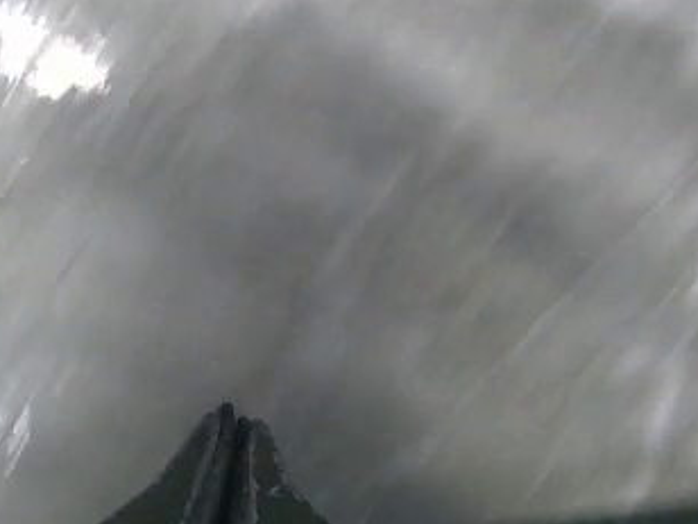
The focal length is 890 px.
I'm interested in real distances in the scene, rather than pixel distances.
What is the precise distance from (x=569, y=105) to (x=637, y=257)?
0.029 m

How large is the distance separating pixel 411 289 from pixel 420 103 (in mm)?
31

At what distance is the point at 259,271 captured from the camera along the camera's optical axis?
0.146 m

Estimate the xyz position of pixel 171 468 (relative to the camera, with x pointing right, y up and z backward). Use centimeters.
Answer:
(-2.3, -2.7, -11.3)

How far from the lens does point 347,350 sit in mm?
151

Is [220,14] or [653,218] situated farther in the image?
[653,218]

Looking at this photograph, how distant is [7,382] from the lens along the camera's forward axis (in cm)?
13.9

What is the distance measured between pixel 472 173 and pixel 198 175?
45mm

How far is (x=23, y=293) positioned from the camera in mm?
138

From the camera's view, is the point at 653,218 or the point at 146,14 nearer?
the point at 146,14

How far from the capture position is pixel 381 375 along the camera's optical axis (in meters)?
0.153

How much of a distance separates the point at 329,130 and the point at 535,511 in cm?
7.9

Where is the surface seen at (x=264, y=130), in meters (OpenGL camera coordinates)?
(-0.014, 0.021, -0.143)

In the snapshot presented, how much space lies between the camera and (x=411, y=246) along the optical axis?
15.1 centimetres

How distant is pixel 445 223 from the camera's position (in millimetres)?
152

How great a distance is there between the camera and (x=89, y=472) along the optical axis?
5.67 inches

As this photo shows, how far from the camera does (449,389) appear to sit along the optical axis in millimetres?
156

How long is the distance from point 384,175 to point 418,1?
0.091 ft

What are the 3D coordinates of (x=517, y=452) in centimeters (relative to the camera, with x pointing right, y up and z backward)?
(3.0, -3.4, -16.1)

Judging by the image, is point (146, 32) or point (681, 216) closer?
point (146, 32)

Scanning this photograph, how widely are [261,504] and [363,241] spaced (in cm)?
6.0
